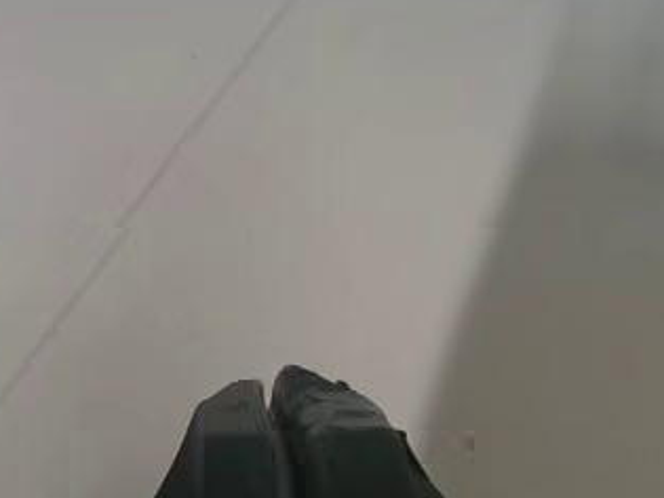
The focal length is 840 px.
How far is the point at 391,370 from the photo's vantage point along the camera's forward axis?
197 millimetres

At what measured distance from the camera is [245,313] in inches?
7.94

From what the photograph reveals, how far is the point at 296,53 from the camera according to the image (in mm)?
270

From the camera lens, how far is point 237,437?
74mm

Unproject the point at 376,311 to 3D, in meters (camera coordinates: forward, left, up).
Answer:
(0.209, -0.010, -0.016)

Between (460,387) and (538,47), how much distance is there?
0.142m

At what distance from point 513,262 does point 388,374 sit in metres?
0.052

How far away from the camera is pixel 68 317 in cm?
19.1

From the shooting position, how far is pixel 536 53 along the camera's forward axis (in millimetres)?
291

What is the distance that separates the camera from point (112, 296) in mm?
198

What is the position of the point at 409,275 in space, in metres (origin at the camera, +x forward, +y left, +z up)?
(0.218, -0.019, -0.007)

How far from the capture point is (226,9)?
27.9cm

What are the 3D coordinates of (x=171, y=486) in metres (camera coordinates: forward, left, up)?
(0.071, 0.014, -0.021)

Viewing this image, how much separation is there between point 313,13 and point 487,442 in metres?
0.160

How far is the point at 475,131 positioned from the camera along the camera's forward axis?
10.22 inches
